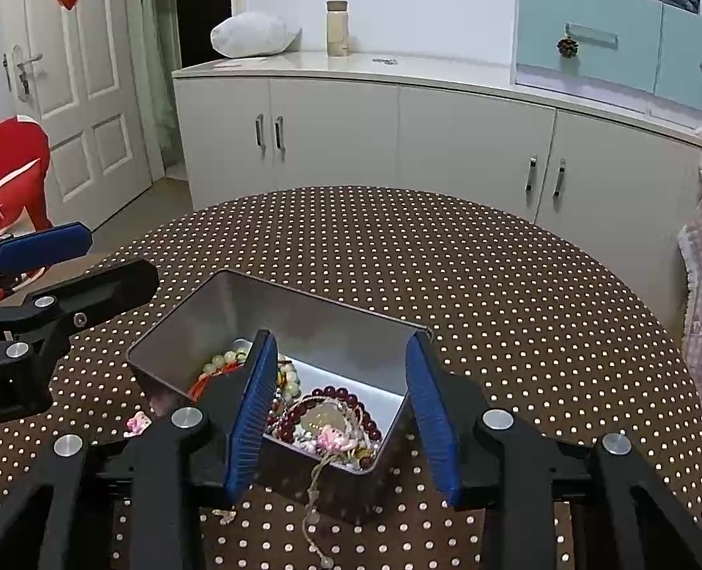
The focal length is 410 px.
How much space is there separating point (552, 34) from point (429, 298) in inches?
31.67

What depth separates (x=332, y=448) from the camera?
8.56 inches

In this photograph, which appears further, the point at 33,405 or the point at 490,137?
the point at 490,137

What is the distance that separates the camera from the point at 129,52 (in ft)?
5.58

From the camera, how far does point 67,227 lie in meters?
0.17

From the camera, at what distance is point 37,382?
0.08 metres

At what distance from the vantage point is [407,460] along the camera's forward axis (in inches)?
8.65

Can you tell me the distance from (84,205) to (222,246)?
1.78 metres

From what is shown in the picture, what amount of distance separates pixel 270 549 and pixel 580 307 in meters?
0.30

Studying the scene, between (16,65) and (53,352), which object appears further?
(16,65)

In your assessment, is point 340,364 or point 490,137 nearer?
point 340,364

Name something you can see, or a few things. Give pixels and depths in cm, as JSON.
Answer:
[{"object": "tin", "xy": [275, 320], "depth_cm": 25.9}]

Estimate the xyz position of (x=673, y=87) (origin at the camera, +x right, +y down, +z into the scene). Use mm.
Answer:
(775, -438, 657)

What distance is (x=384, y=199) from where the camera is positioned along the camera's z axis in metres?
0.47

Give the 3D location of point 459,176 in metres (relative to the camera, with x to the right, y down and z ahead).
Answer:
(0.265, -0.260, 0.943)

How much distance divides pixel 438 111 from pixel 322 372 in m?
0.79

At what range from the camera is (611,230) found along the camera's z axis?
2.769ft

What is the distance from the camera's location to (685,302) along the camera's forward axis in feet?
2.74
